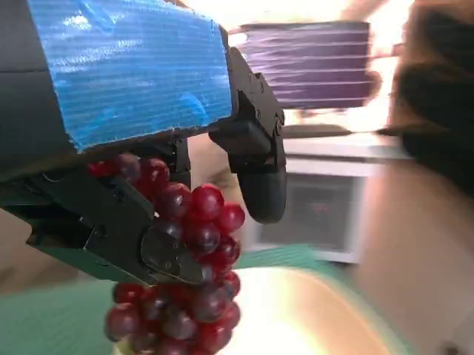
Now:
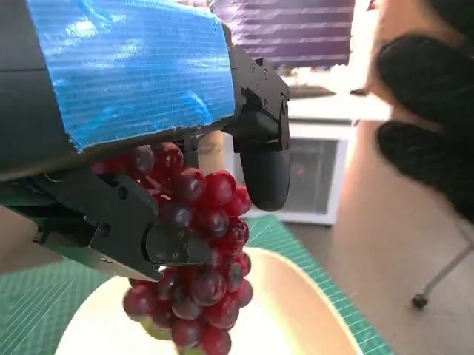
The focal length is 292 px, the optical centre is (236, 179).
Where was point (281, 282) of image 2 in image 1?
[324, 300]
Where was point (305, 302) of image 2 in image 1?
[349, 319]
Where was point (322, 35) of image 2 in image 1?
[342, 79]
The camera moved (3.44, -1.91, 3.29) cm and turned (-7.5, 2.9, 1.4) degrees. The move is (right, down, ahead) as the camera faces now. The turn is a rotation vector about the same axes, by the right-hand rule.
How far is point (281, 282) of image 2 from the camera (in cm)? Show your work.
Match in image 1: (324, 300)
Lens distortion: small
With the camera's turn undone = (324, 300) rotated by (7.5, -2.9, -1.4) degrees = (307, 254)
Disparity in y = 254 - 282 = -28 px
Pixels from centre = 254 - 179 = 75 px
Depth = (focal length * move down - pixels from centre * move ahead) / disparity = (292 * (-1.91) - 75 * 3.29) / (-28) = (-557.72 - 246.75) / (-28) = -804.47 / (-28) = 28.7 cm
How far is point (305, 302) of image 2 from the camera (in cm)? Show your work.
Match in image 1: (349, 319)
Lens distortion: small
With the camera's turn undone = (349, 319) rotated by (7.5, -2.9, -1.4) degrees = (330, 270)
Disparity in y = 270 - 302 = -32 px
Pixels from centre = 270 - 179 = 91 px
Depth = (focal length * move down - pixels from centre * move ahead) / disparity = (292 * (-1.91) - 91 * 3.29) / (-32) = (-557.72 - 299.39) / (-32) = -857.11 / (-32) = 26.8 cm
